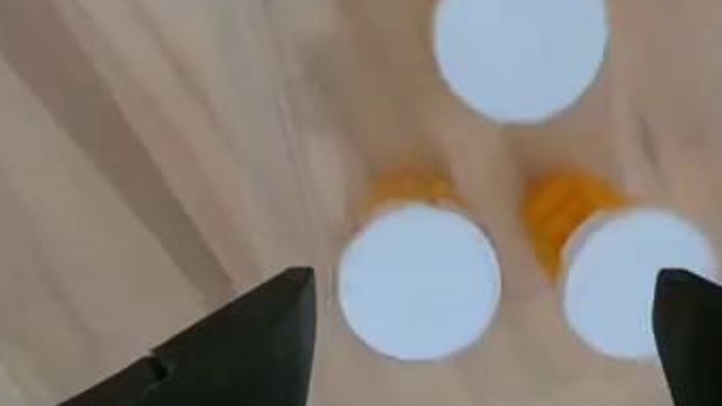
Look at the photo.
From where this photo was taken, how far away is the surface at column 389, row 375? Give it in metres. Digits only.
0.280

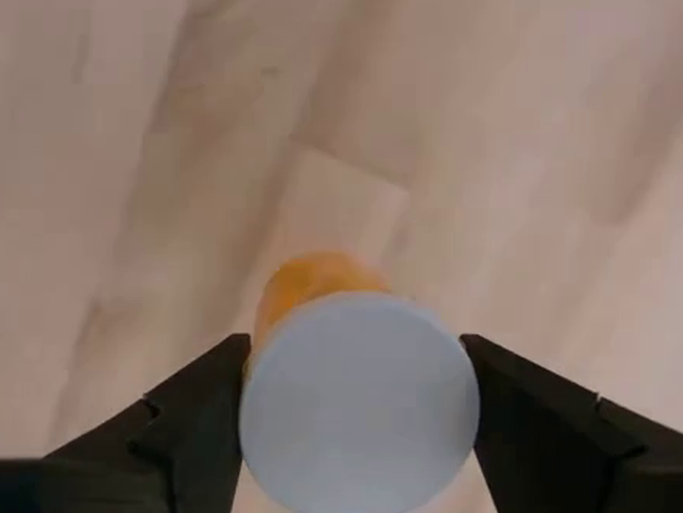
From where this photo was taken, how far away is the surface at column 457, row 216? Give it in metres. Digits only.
0.192

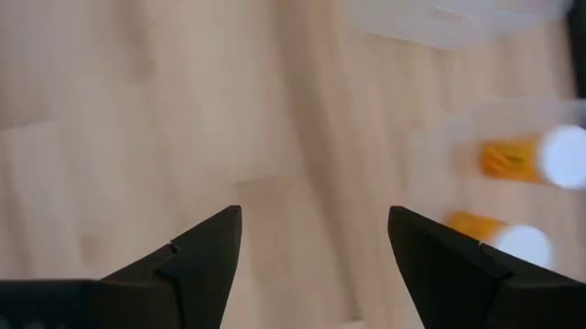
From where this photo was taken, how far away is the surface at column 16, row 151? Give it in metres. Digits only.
0.251

